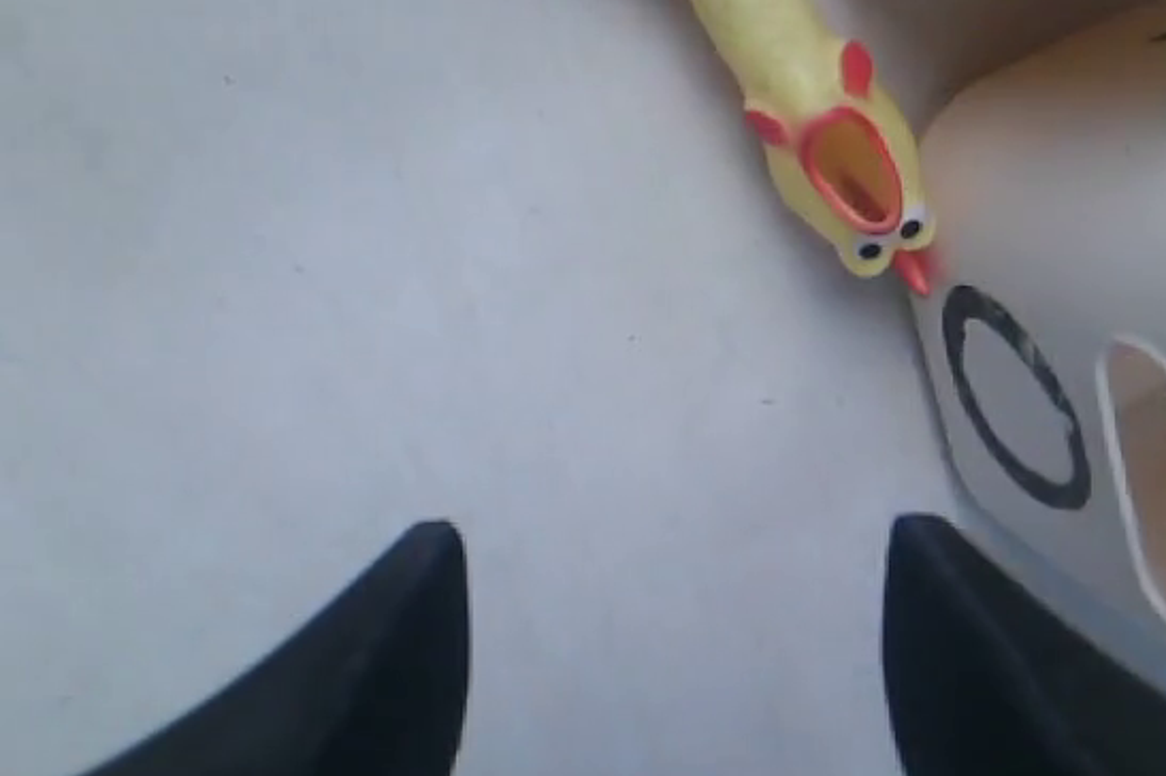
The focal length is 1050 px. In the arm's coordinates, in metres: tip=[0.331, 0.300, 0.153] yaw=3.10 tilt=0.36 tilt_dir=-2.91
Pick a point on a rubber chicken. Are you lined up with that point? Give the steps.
Rubber chicken: at (836, 139)
Spot straight below the gripper: (444, 271)
Offset right in the image ≈ 0.090 m
Offset up in the image ≈ 0.038 m
Image right, in the arm's axes = (cos(yaw), sin(yaw)) = (cos(3.10), sin(3.10)) = (-0.999, 0.042)
Image up, in the arm's axes = (-sin(yaw), cos(yaw)) = (-0.042, -0.999)
Move = offset right × image right + offset up × image up = 0.090 × (-0.999, 0.042) + 0.038 × (-0.042, -0.999) = (-0.092, -0.034) m
Target = tip + move = (0.331, 0.300) + (-0.092, -0.034) = (0.239, 0.266) m
Length of the move = √((-0.092)² + (-0.034)²) = 0.098 m
Lined up (within 0.02 m)? 0.098 ≥ 0.02, so no
